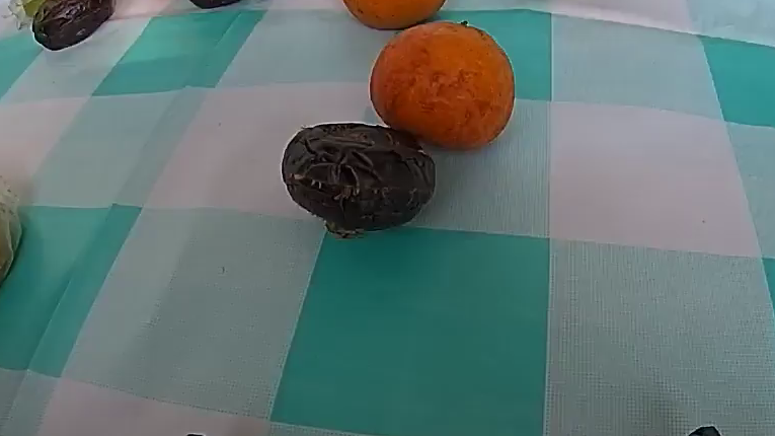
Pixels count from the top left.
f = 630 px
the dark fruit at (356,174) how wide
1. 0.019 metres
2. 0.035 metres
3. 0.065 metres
2
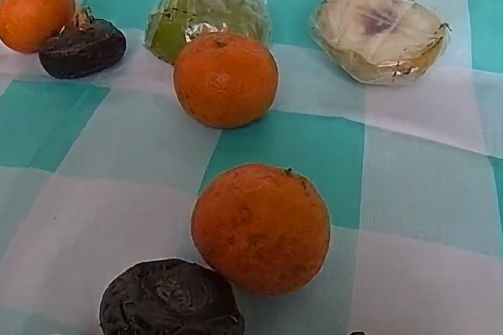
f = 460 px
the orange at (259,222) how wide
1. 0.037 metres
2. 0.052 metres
1
